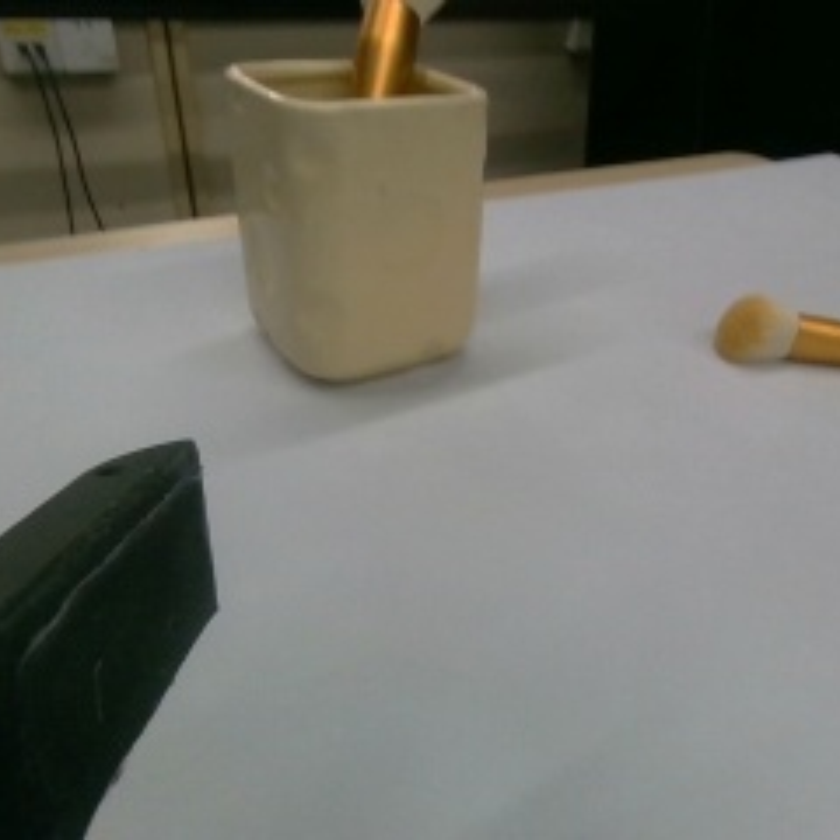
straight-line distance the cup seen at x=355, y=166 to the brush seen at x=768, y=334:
7.6in
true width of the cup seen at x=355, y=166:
3.8in
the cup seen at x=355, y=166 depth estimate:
10.1in
